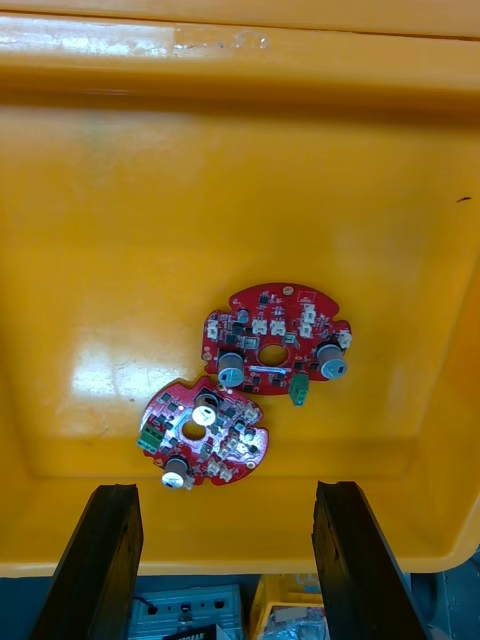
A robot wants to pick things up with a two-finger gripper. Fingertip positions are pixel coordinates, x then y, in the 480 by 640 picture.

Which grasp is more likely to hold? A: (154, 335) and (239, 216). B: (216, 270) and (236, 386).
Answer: B

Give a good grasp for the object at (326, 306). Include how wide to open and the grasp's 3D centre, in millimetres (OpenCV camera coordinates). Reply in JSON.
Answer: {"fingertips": [[221, 287], [359, 324]], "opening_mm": 90, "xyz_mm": [38, -2, 239]}

